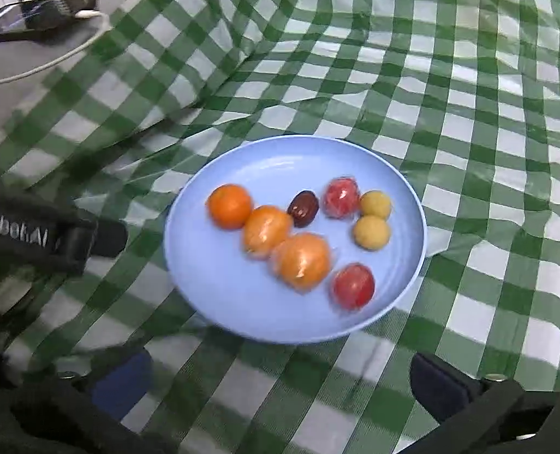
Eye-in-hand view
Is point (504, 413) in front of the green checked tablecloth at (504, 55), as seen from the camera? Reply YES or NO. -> YES
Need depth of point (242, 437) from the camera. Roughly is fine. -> 23 centimetres
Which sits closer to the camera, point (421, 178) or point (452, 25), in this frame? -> Point (421, 178)
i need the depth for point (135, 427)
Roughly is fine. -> 23 centimetres
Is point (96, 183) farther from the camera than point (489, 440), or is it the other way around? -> Point (96, 183)
